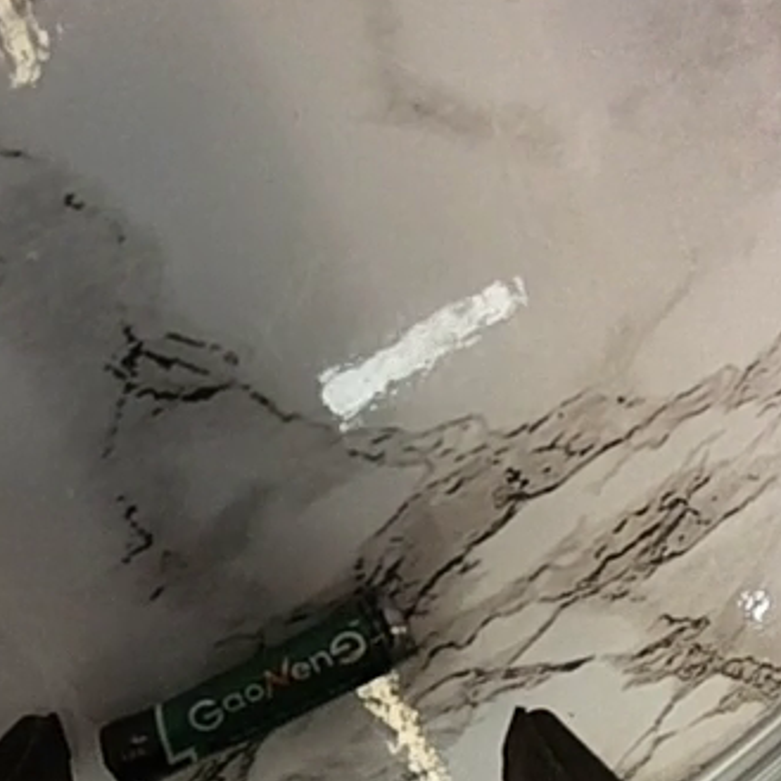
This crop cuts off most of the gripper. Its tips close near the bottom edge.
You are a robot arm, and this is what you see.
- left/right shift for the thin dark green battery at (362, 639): 0.9 centimetres to the right
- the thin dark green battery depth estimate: 9.5 centimetres
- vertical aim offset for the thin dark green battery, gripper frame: 1.4 centimetres up
